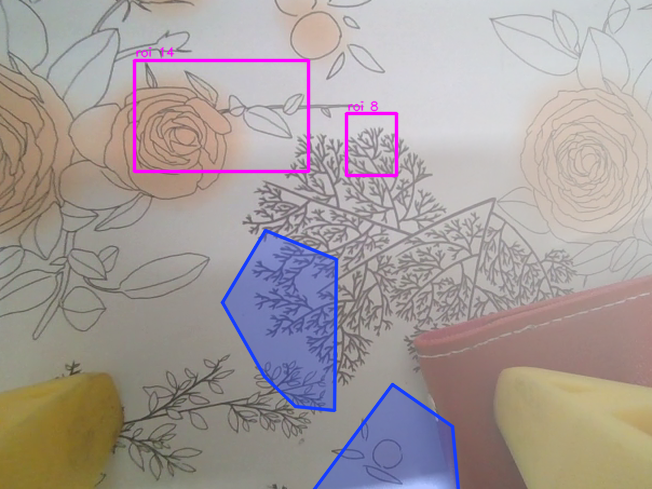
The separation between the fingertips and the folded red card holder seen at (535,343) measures 4.9 cm.
